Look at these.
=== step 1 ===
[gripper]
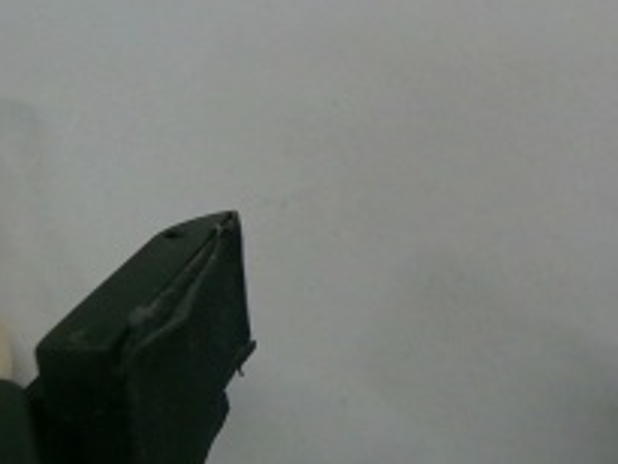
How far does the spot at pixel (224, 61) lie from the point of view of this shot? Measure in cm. 17 cm
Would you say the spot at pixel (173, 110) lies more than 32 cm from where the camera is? No
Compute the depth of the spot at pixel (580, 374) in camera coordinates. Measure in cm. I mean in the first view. 12 cm
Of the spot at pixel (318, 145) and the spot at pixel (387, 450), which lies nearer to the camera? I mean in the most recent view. The spot at pixel (387, 450)
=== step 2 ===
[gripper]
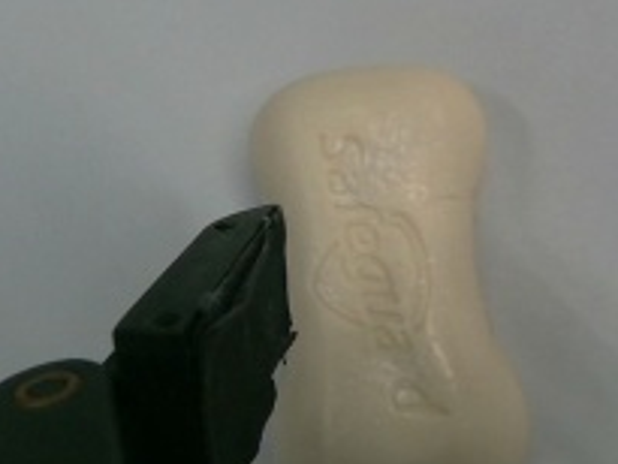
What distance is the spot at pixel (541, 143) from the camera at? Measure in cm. 15 cm
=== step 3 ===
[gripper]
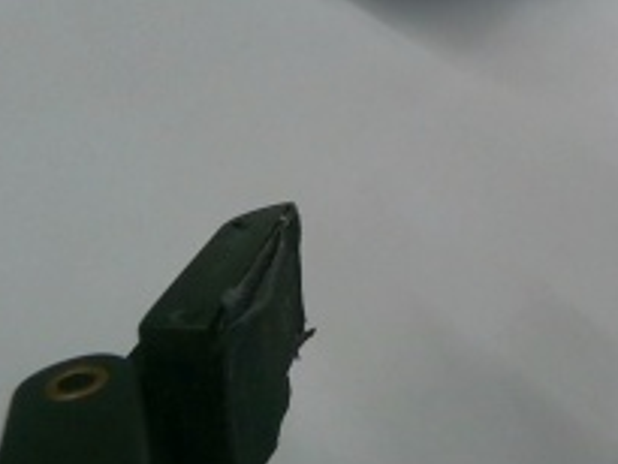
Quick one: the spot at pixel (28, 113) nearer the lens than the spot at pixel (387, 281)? No
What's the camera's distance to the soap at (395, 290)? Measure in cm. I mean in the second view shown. 12 cm
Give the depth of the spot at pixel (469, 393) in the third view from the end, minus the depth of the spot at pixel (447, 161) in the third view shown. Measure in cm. -6 cm
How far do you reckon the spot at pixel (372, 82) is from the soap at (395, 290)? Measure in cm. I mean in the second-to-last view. 4 cm
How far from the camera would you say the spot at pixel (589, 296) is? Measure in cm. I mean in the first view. 13 cm
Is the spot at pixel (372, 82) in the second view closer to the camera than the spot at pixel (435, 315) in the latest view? Yes
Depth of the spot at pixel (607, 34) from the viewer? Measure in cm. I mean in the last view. 20 cm
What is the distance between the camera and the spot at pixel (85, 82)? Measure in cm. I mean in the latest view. 22 cm
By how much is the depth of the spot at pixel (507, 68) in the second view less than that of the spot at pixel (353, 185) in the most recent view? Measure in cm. 3 cm
